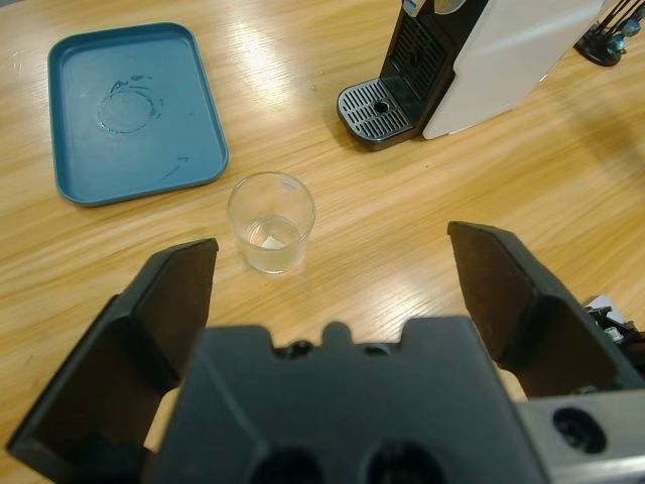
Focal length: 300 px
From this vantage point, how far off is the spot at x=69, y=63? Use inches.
About 13.8in
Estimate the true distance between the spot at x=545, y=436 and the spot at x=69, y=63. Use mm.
About 534mm
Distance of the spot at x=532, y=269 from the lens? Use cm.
About 7.9cm
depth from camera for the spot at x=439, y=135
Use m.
About 0.392m
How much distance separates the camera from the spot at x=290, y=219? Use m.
About 0.335m
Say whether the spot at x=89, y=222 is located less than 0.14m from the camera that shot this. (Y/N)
N
